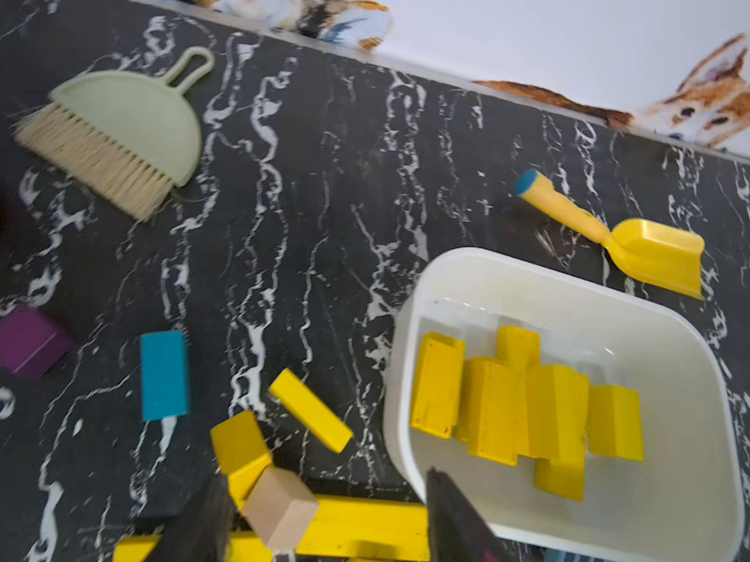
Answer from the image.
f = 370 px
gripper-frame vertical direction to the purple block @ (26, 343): Down.
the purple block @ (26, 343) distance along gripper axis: 4.6 inches.
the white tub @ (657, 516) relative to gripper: Right by 9.2 inches, down by 6.7 inches, forward by 4.1 inches.
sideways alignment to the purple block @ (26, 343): Left by 7.0 inches.
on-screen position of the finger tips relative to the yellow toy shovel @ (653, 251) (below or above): Below.
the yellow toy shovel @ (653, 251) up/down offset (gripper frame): Down by 1.9 inches.
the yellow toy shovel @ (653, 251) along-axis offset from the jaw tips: 10.6 inches.
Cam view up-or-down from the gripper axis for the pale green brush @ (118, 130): Up.
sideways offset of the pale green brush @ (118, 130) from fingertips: Left by 6.5 inches.
